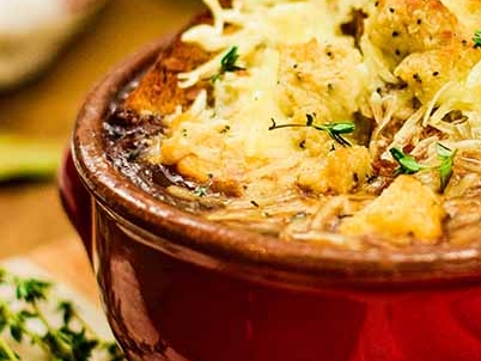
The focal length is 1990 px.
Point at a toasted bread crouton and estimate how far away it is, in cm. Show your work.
Position in the image: (166, 77)
Opposite edges: (142, 114), (209, 13)
Span in the image = √((209 − 142)² + (114 − 13)²) = 121 px
Physical span ≈ 2.6 cm
Depth = focal length × physical span ÷ span in the image = 1990 × 2.6 ÷ 121 = 42.8 cm
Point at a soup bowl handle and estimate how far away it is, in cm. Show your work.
Position in the image: (75, 200)
Opposite edges: (65, 150), (91, 262)
Span in the image = √((91 − 65)² + (262 − 150)²) = 115 px
Physical span ≈ 2.6 cm
Depth = focal length × physical span ÷ span in the image = 1990 × 2.6 ÷ 115 = 45.0 cm
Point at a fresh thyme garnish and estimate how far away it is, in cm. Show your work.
Position in the image: (327, 128)
Opposite edges: (271, 121), (353, 132)
Span in the image = √((353 − 271)² + (132 − 121)²) = 83 px
Physical span ≈ 1.6 cm
Depth = focal length × physical span ÷ span in the image = 1990 × 1.6 ÷ 83 = 38.4 cm
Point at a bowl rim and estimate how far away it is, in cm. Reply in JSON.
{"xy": [382, 262], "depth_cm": 35.4}
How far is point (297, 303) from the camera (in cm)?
36.6
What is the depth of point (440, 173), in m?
0.38
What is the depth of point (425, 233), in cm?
36.4
